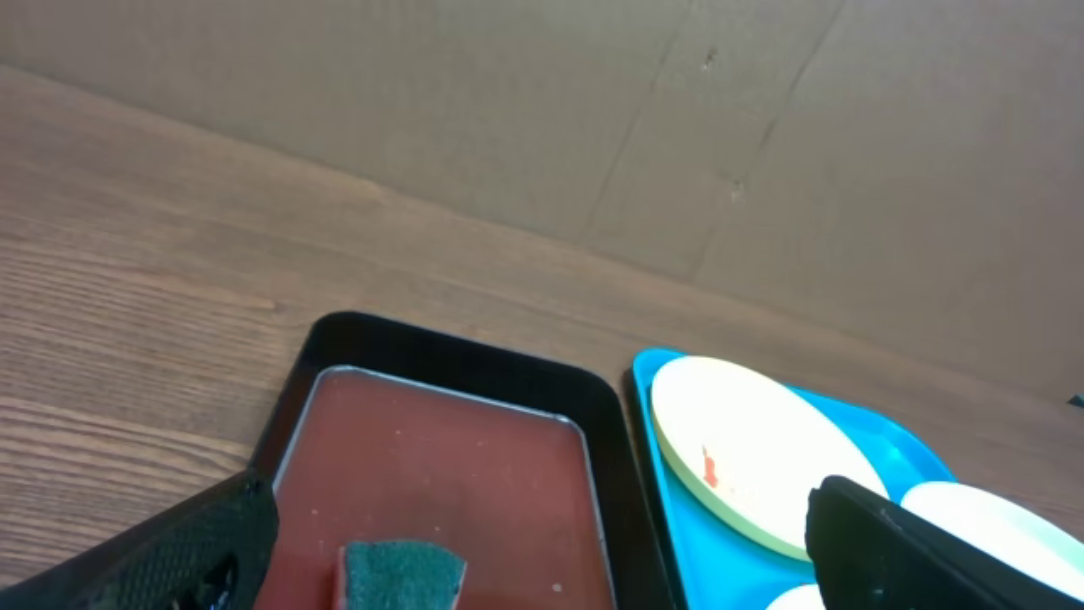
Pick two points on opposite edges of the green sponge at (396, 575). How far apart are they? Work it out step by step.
Real size: about 4.6 cm
Opposite edges: (344, 575), (464, 575)
Size in pixels = 464 - 344 = 120 px
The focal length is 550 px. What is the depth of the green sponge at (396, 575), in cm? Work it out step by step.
Depth = focal length * real size / size in pixels = 550 * 4.6 / 120 = 21.1 cm
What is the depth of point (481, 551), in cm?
26.5
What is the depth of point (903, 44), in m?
0.555
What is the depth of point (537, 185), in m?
0.602
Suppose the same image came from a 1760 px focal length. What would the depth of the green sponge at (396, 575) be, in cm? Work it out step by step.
Depth = focal length * real size / size in pixels = 1760 * 4.6 / 120 = 67.5 cm
